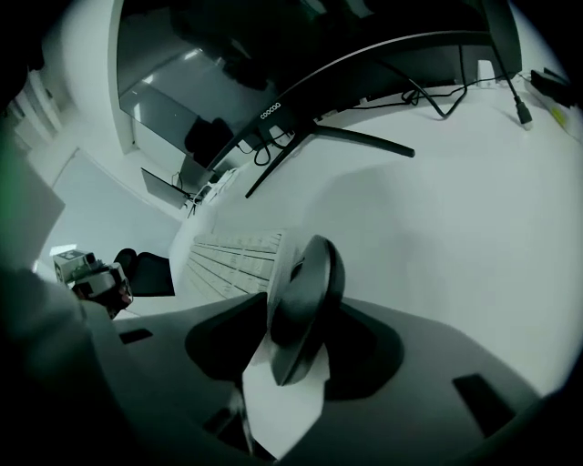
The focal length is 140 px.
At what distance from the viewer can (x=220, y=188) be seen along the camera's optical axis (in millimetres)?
617

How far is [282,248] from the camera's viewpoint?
0.126 m

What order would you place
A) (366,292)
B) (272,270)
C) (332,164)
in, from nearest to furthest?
(366,292) < (272,270) < (332,164)

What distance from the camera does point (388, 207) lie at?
112 millimetres

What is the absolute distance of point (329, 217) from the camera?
0.148 metres

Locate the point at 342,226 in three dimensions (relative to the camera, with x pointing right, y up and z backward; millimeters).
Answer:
(50, 4, -134)

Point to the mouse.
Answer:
(305, 299)

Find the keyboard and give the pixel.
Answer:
(231,258)

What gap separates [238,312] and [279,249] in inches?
2.74

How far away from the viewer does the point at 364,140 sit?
16.1 cm

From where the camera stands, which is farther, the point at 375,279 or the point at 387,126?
the point at 387,126

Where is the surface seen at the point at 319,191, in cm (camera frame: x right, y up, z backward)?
(3.6, 5.1, -17.8)

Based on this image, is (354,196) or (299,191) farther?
(299,191)

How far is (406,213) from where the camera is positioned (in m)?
0.099

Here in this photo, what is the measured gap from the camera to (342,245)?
0.123 meters

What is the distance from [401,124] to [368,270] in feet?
0.717

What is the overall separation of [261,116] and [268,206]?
0.505 ft

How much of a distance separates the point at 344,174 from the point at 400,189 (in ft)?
0.241

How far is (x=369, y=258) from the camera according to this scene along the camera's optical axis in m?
0.103
